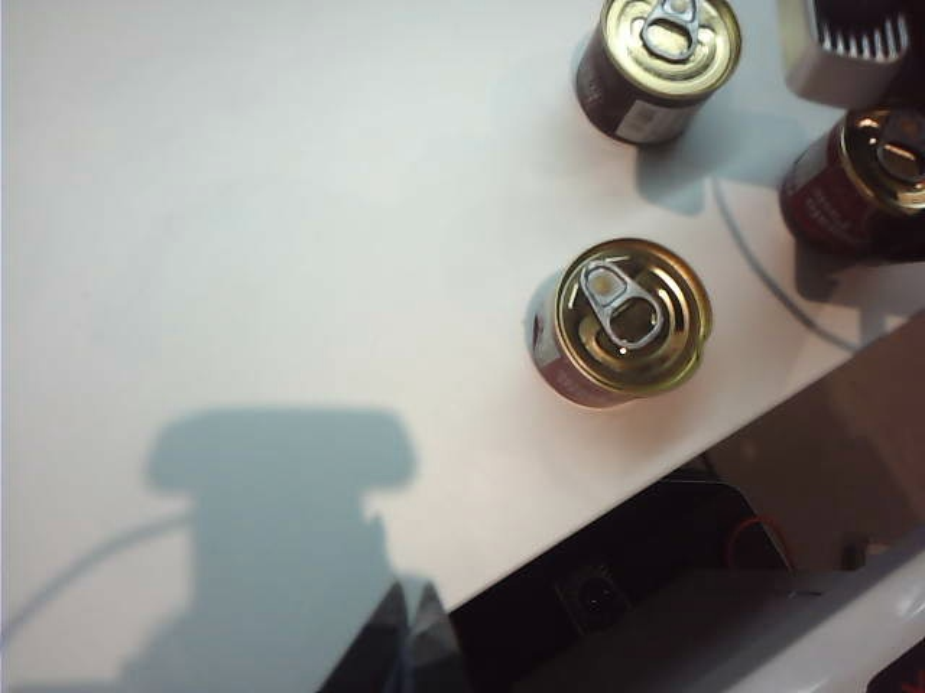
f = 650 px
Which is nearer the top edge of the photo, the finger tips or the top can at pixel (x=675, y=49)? the top can at pixel (x=675, y=49)
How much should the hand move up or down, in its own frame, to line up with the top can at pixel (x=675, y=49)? 0.058 m up
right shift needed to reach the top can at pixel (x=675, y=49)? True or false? true
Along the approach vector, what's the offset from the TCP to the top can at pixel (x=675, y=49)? approx. 0.200 m
